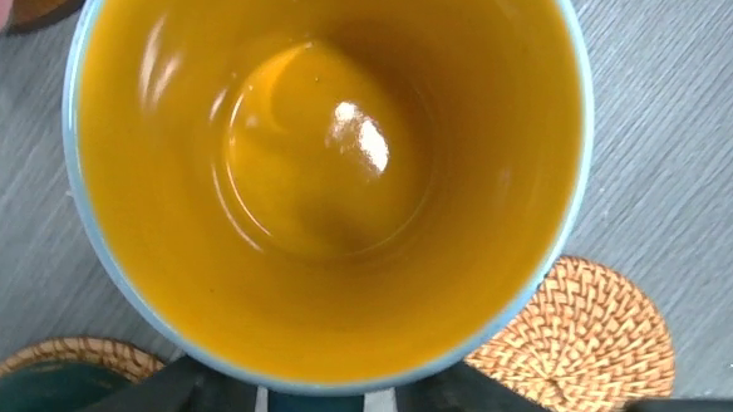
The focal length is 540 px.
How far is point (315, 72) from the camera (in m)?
0.147
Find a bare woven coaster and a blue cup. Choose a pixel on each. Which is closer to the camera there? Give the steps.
Bare woven coaster: at (579, 356), depth ≈ 21.4 cm
Blue cup: at (524, 33), depth ≈ 8.9 cm
Comparison: 8.9 < 21.4
Closer: blue cup
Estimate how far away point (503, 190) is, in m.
0.105
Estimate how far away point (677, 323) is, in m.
0.218
